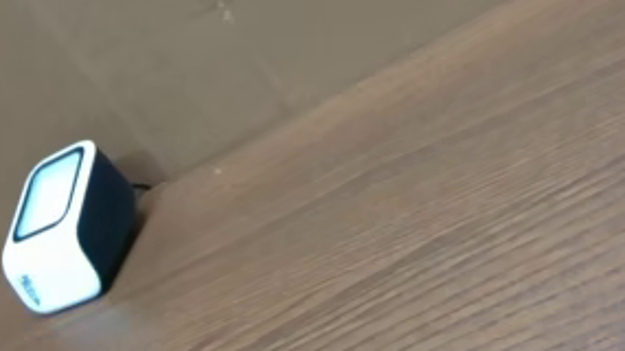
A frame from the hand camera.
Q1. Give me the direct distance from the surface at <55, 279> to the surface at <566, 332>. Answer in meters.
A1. 0.422 meters.

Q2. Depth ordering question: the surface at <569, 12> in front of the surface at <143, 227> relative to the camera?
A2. Yes.

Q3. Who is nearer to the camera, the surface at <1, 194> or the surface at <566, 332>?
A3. The surface at <566, 332>.

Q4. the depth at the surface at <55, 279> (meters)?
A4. 0.591 meters.

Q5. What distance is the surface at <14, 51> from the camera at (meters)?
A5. 0.652 meters.

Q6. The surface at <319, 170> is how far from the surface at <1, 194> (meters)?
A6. 0.389 meters.

